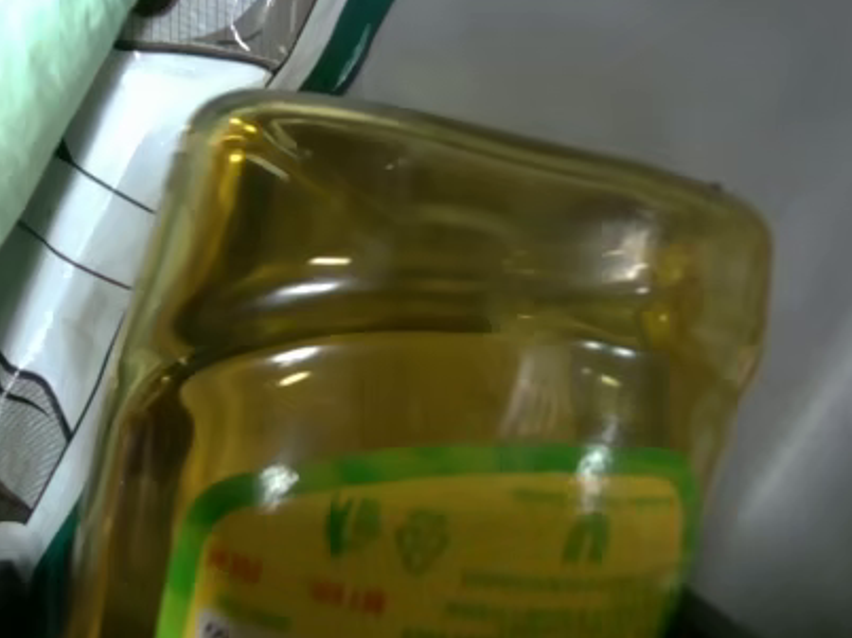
- fingertip distance (the bottle at x=422, y=566) (centimeters): 4.0
